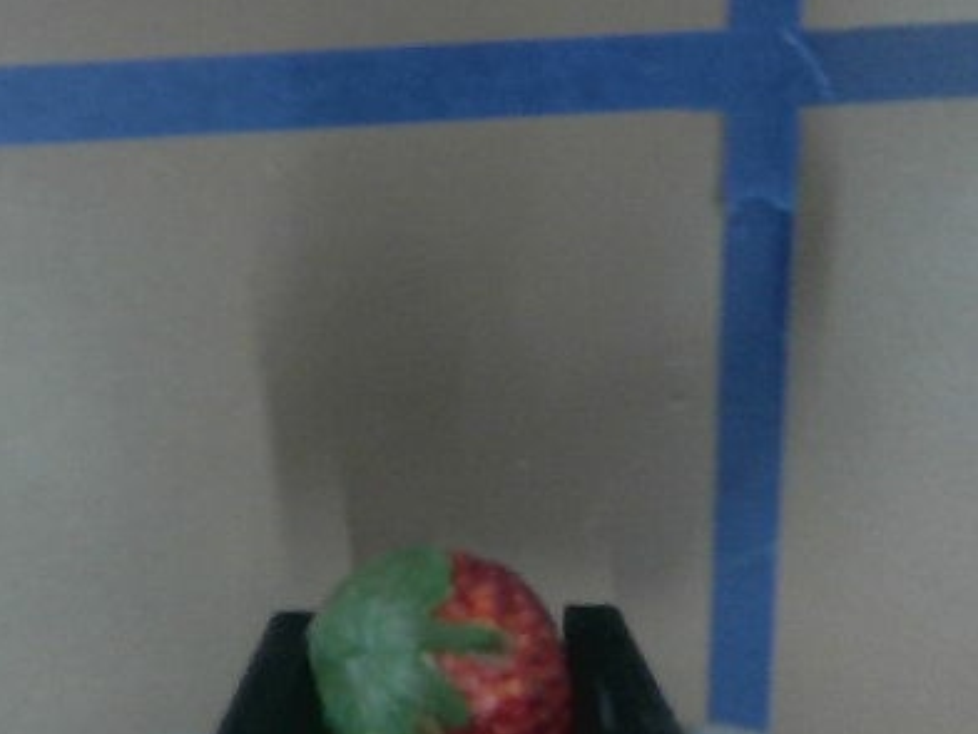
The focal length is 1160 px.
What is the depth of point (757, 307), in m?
0.16
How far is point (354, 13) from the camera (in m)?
0.14
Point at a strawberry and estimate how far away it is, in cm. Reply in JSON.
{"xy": [436, 655], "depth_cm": 12.7}
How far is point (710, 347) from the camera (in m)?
0.16
